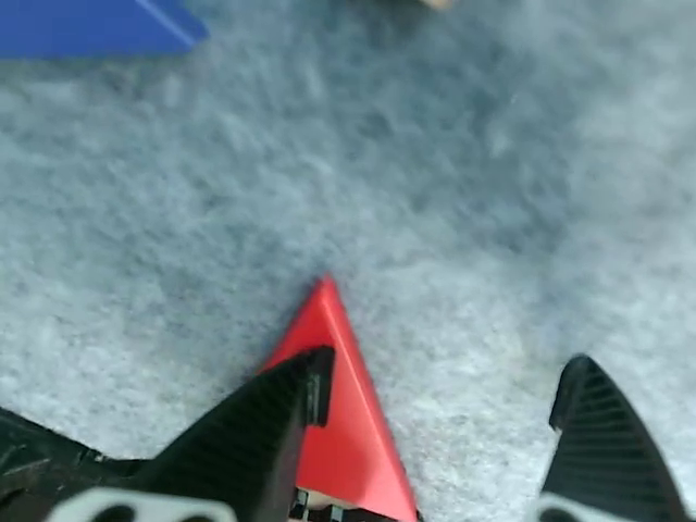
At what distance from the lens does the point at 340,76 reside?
87mm

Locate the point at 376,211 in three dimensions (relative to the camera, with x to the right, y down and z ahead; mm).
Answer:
(3, -10, 102)

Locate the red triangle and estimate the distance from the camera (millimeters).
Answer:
(338, 425), 136 millimeters

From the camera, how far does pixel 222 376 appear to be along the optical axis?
0.136 m

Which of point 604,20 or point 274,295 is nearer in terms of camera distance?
point 604,20

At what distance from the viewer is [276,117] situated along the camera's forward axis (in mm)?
92

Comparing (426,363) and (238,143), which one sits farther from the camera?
(426,363)

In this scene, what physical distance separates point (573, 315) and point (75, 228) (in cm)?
11.5

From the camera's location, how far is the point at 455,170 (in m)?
0.095

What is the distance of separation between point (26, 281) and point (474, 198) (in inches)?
4.29

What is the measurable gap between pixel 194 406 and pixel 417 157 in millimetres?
100

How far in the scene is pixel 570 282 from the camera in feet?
0.357

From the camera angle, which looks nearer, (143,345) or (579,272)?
(579,272)

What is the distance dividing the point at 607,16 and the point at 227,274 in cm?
9.0

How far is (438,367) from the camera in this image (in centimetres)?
12.7

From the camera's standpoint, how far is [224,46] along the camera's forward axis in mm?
86

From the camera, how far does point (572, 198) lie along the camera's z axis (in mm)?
97

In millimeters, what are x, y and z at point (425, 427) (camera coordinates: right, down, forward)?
(19, 48, 142)
